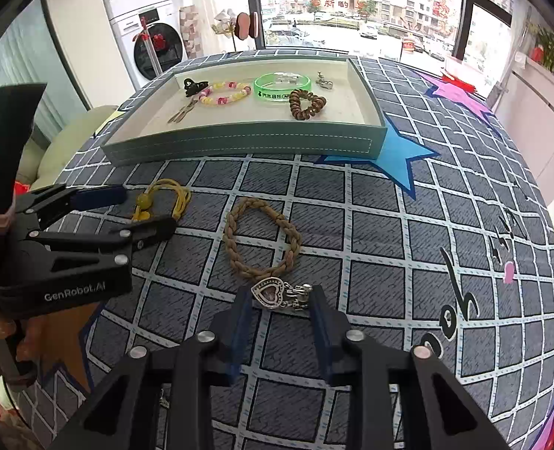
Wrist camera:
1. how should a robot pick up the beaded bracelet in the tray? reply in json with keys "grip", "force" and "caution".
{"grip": "pinch one side of the loop from above", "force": "light", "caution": "lift slowly so it doesn't snag on the things next to it"}
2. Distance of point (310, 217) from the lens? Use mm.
156 millimetres
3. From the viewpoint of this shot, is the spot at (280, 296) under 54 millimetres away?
No
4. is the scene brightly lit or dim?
brightly lit, with daylight from the window
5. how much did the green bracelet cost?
i can't tell the price of the green bracelet from a photo.
